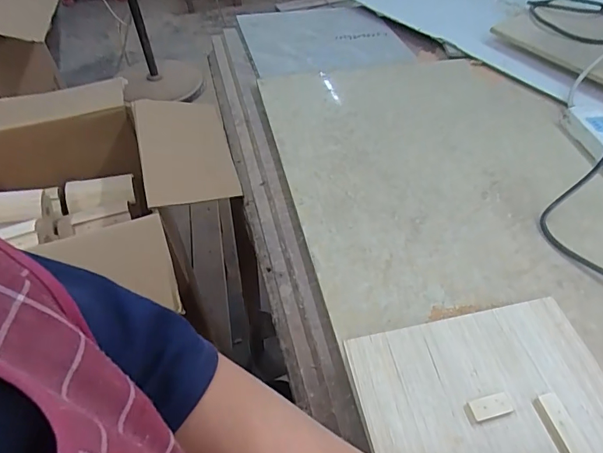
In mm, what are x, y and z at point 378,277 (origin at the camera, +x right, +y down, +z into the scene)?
(82, 54, 448)

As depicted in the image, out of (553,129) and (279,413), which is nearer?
(279,413)

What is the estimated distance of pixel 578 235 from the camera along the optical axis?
1.582ft

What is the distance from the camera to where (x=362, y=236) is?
0.49 m

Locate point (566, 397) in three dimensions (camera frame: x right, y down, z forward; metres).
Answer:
(0.218, 0.141, 0.341)

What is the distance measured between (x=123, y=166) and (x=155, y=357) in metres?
0.54

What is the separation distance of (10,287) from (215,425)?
136 millimetres

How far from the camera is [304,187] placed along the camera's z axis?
53.5 cm

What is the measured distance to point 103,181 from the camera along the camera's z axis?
2.392ft

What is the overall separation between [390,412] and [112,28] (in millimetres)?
2562

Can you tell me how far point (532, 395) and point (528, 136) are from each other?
398 millimetres

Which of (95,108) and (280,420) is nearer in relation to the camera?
(280,420)

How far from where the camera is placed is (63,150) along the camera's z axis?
2.312 feet

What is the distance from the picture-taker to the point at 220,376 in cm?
27.9

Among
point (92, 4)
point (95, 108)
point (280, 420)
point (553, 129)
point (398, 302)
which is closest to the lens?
point (280, 420)

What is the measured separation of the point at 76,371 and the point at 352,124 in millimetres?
511

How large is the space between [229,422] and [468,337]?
225 mm

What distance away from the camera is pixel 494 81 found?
69.6 centimetres

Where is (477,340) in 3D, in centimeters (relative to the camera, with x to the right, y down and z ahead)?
(15.7, 10.2, 37.5)

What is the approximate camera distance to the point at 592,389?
1.137 feet

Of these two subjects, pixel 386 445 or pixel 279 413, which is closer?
pixel 279 413

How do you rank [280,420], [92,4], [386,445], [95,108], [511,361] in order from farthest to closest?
[92,4] → [95,108] → [511,361] → [386,445] → [280,420]

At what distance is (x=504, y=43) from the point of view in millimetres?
747
